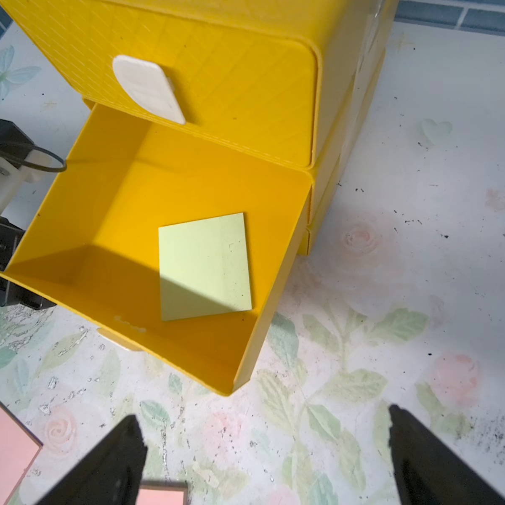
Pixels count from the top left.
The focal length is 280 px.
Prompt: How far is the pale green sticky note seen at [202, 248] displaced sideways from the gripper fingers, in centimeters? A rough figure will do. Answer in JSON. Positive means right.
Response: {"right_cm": -5}

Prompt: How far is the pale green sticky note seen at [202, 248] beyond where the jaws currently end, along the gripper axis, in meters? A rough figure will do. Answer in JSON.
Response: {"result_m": 0.16}

